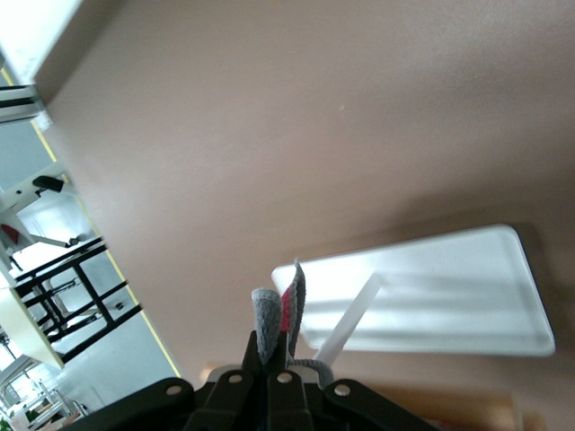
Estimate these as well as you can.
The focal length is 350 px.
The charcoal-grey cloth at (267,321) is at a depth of 5.6 inches.
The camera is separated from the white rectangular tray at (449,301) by 11.0 inches.
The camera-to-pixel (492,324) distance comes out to 10.6 inches.
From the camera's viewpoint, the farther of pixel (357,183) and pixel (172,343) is pixel (172,343).
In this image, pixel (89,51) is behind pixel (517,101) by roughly 8.2 inches.
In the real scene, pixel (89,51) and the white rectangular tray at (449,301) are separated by 18.7 inches, point to point.
